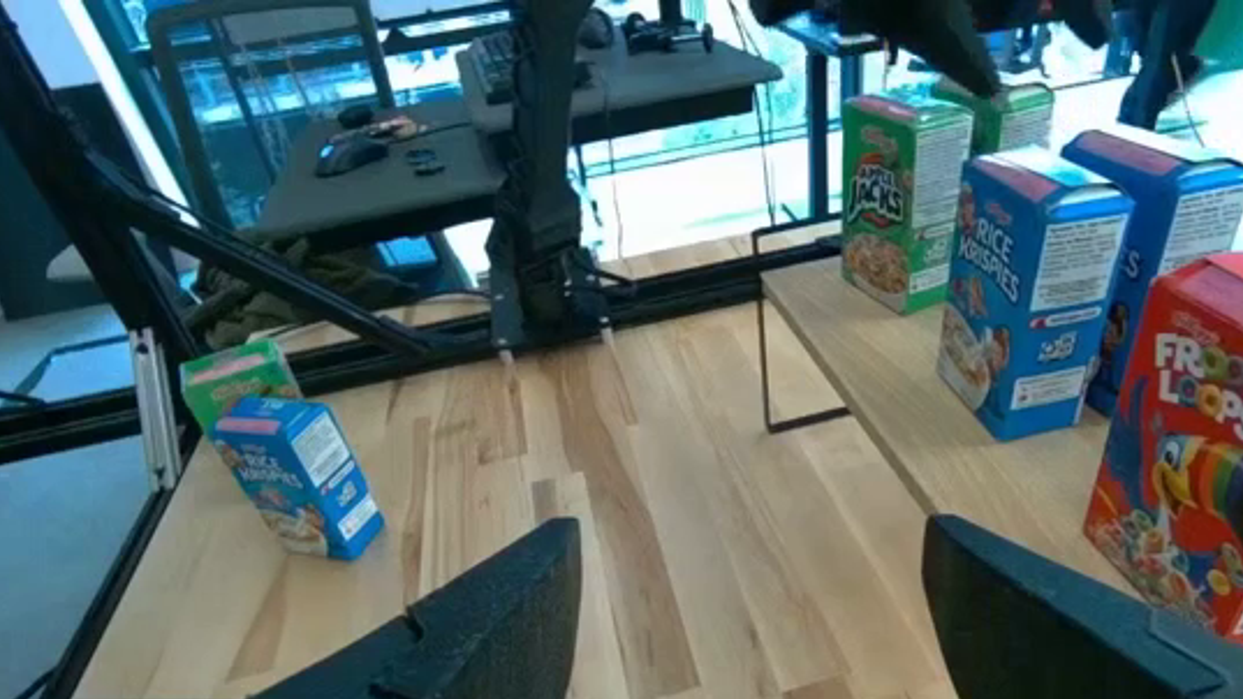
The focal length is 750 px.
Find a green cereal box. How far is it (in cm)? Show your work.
Location: (903, 128)
Edges: (907, 91), (907, 311)
Size in pixels = 311 − 91 = 220 px
Actual size ≈ 13.0 cm
Distance = focal length × actual size ÷ size in pixels = 750 × 13.0 ÷ 220 = 44.3 cm
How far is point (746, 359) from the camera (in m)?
0.741
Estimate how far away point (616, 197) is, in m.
3.262
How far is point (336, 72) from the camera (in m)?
1.606
